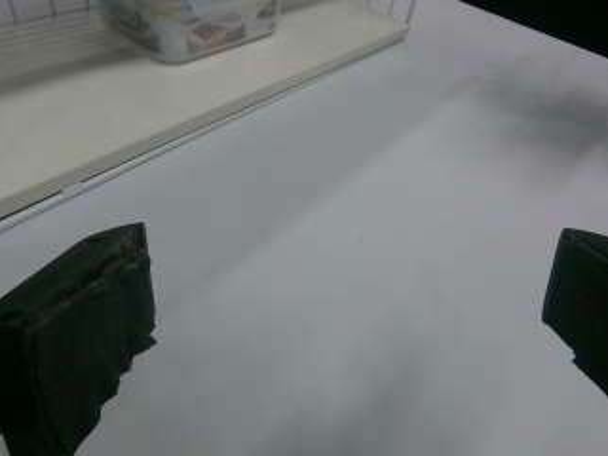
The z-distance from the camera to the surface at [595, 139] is 321 mm.
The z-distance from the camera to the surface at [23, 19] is 289 mm.
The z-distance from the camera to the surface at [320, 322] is 175 mm.
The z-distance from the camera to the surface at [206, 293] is 176 mm.
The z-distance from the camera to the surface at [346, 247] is 206 mm.
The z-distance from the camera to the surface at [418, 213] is 232 mm.
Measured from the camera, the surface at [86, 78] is 250 mm away.
